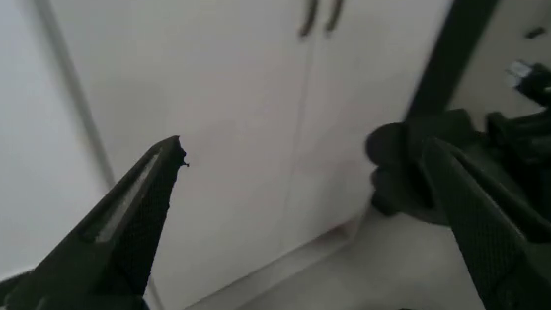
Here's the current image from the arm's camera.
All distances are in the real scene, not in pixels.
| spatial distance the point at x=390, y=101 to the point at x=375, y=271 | 524 mm |
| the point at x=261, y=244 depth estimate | 655 mm |
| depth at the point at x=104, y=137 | 318 mm |
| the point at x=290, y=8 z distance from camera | 371 mm |
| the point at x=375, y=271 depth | 905 mm |
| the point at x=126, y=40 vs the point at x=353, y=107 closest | the point at x=126, y=40 |
